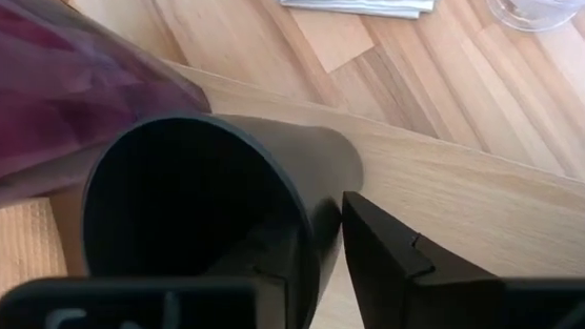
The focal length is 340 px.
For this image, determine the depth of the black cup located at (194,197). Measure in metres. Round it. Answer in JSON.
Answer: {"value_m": 0.14}
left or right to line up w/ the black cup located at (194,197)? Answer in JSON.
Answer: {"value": "left"}
